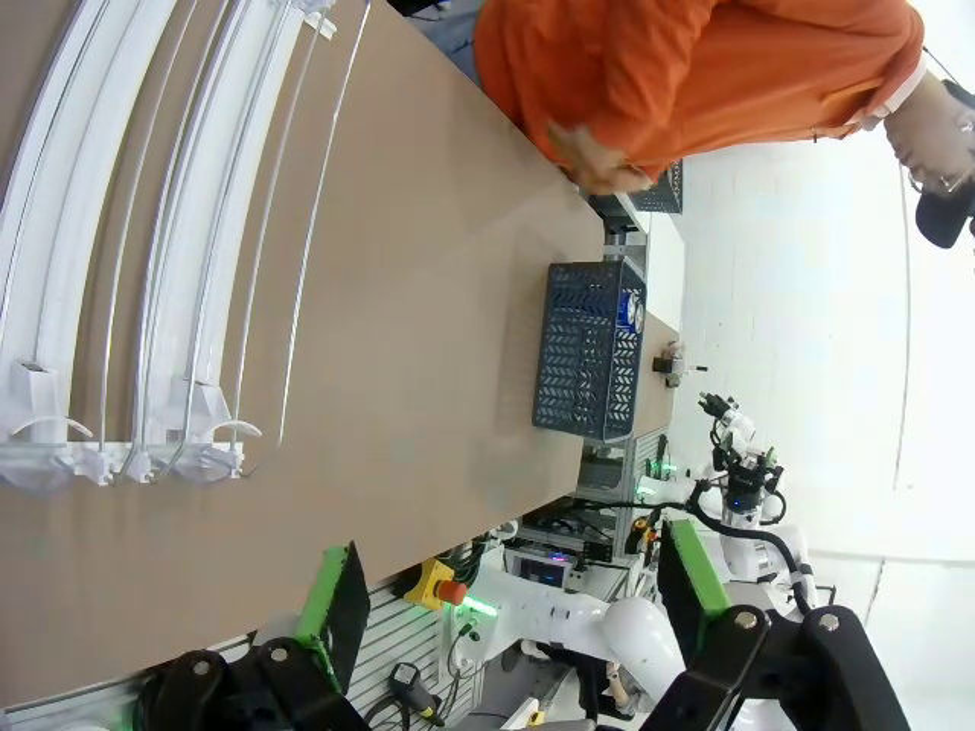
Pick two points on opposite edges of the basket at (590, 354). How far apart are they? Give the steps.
Physical size ≈ 27.8 cm
Opposite edges: (580, 435), (600, 262)
Apparent size = √((600 - 580)² + (435 - 262)²) = 174 px
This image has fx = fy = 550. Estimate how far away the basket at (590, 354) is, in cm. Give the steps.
Depth = focal length · physical size / apparent size = 550 · 27.8 / 174 = 87.9 cm
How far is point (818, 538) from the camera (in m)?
3.889
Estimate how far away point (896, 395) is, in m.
3.652
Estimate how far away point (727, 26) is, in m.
0.554
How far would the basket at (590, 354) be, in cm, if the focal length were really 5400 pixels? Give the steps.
Depth = focal length · physical size / apparent size = 5400 · 27.8 / 174 = 862.8 cm
